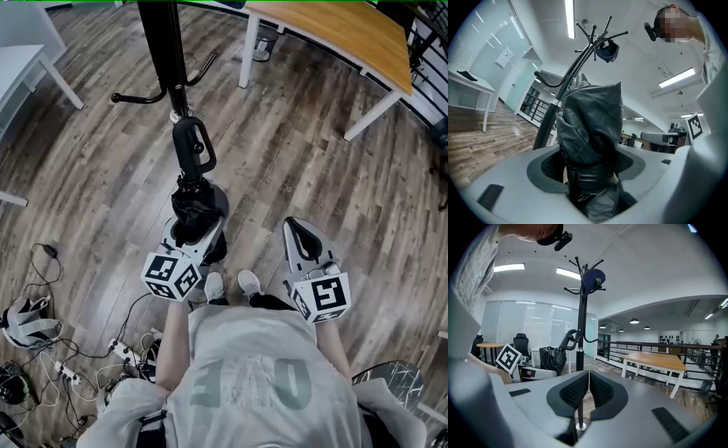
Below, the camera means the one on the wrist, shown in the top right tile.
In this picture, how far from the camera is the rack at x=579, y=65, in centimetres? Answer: Approximately 26.9cm.
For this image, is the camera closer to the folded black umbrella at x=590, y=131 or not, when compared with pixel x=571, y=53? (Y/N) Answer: Y
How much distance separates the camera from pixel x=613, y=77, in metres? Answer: The camera is 2.514m from pixel x=613, y=77.
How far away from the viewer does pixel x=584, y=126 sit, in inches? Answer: The depth is 3.0in.
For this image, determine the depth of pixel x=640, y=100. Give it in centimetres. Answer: Around 273.5cm.
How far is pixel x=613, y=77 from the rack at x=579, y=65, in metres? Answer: Roughly 2.811m in a straight line.
